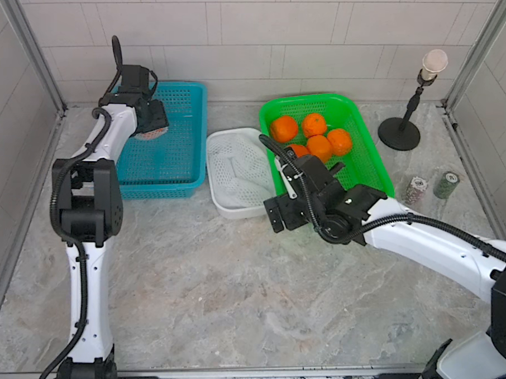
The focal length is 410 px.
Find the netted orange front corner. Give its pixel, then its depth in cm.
(340, 141), 106.1 cm
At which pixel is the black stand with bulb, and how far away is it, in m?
(399, 134), 1.141 m
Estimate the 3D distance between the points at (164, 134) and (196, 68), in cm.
24.7
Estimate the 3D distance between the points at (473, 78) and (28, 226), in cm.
122.7
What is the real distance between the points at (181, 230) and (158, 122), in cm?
26.1
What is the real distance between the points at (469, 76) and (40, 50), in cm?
118.7
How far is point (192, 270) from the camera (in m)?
0.898
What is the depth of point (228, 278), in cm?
88.8
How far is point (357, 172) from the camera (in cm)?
105.7
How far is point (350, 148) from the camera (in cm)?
106.6
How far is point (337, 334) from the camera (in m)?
0.817
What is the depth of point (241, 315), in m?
0.841
